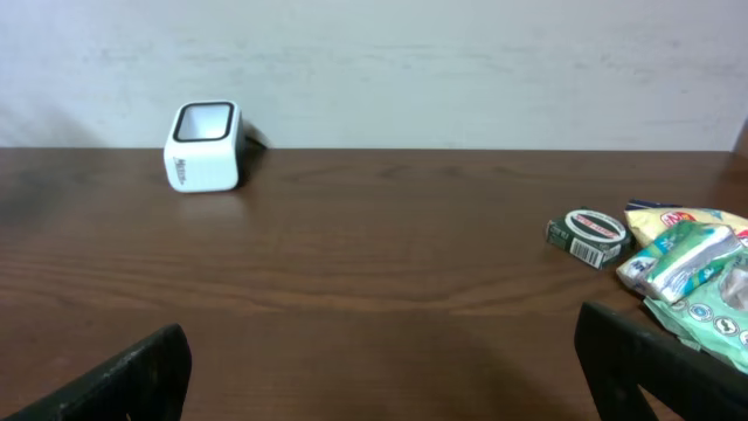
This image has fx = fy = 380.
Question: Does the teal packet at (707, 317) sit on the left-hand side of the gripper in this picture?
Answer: nope

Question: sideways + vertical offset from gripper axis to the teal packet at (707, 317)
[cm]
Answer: 24 centimetres right, 11 centimetres down

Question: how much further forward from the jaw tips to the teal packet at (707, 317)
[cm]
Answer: 14 centimetres

